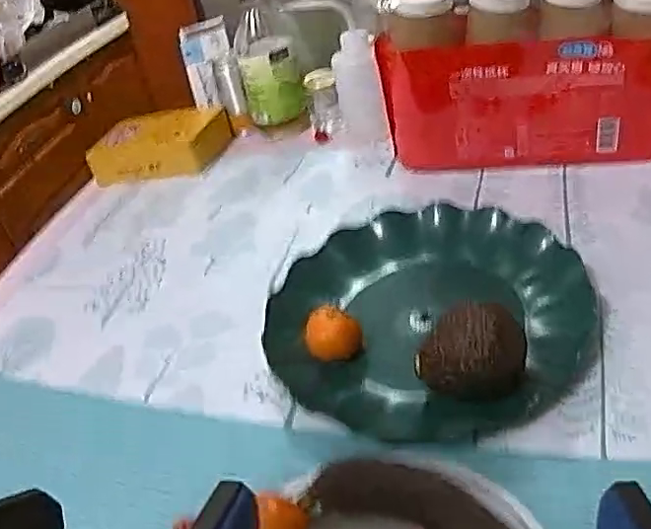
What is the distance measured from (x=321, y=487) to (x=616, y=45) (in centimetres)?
44.0

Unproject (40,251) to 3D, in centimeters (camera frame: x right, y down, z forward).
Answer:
(-36.0, -2.4, 70.1)

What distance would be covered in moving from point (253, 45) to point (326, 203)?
0.250 m

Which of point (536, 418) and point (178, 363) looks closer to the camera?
point (536, 418)

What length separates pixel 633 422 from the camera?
1.090ft

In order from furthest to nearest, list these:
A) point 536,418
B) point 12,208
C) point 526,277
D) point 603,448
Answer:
point 12,208 → point 526,277 → point 536,418 → point 603,448

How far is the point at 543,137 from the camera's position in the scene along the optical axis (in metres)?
0.556

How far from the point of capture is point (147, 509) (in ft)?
1.217

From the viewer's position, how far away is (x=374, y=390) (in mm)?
401

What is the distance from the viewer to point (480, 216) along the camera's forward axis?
498 mm

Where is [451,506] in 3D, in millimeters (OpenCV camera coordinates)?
(64, 126, 292)

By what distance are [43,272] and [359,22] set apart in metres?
0.457

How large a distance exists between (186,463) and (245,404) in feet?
0.201

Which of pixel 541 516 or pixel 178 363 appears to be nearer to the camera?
pixel 541 516

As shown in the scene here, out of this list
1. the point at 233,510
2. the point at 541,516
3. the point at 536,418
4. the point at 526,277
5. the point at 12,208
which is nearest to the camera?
the point at 233,510

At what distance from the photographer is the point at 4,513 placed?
0.433 feet

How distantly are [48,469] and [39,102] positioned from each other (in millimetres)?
1418

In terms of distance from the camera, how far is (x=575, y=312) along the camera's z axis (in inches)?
15.39

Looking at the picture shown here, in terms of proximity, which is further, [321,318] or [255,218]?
[255,218]

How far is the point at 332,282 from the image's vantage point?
49.0cm

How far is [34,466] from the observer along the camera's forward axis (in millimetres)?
426

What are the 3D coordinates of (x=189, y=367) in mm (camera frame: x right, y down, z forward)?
(-110, 80, 469)

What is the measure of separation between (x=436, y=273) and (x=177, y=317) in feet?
0.752
